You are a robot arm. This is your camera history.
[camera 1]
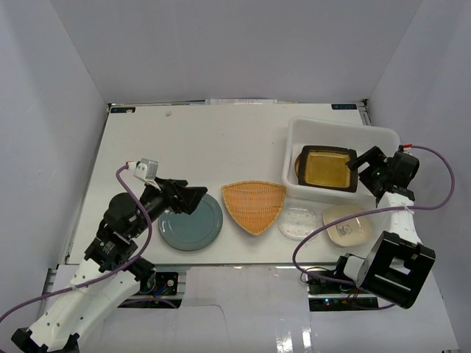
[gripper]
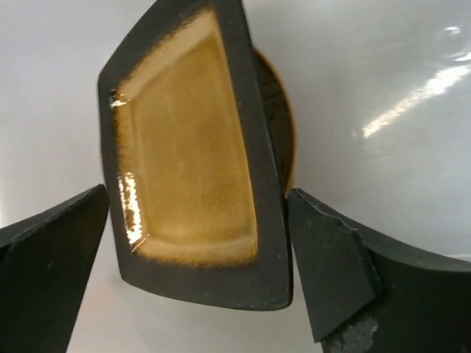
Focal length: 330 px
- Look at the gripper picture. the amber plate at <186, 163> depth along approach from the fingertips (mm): 62
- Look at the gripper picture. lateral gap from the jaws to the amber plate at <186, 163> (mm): left 11
